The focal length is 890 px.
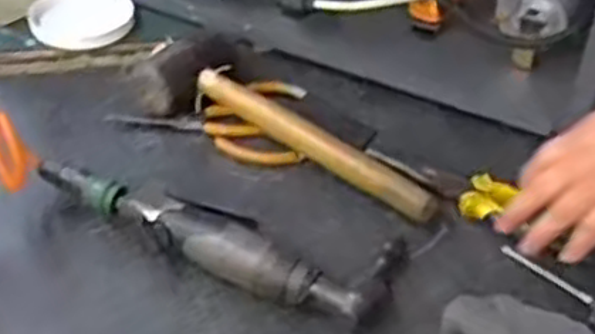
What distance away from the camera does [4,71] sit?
2.802 ft

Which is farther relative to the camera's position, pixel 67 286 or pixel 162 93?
pixel 162 93

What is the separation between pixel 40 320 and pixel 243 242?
15.6 cm

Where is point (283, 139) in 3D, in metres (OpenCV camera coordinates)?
(-0.012, -0.023, 0.752)

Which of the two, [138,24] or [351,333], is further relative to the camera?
[138,24]

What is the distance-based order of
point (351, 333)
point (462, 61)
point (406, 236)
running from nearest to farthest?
1. point (351, 333)
2. point (406, 236)
3. point (462, 61)

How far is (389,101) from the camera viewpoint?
2.726ft

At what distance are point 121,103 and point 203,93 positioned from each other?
0.080 metres

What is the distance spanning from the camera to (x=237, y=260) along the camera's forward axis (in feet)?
2.117

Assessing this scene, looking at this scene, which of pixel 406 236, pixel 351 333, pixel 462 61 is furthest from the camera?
pixel 462 61

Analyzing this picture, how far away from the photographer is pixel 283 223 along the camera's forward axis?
0.707 metres

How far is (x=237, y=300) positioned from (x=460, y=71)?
0.377m

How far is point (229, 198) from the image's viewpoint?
0.727m

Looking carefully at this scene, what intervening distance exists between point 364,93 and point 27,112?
1.016 ft

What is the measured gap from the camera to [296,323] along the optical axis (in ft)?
2.089

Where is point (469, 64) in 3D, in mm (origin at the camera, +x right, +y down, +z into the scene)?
(173, -103, 888)

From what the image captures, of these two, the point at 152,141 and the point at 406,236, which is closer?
the point at 406,236

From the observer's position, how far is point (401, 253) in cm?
67.0

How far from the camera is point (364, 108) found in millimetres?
841

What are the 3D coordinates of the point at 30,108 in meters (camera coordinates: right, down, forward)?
(-0.241, -0.053, 0.807)

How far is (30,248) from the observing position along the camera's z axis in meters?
0.692

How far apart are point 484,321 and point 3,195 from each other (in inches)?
15.64

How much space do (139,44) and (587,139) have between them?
0.452 meters
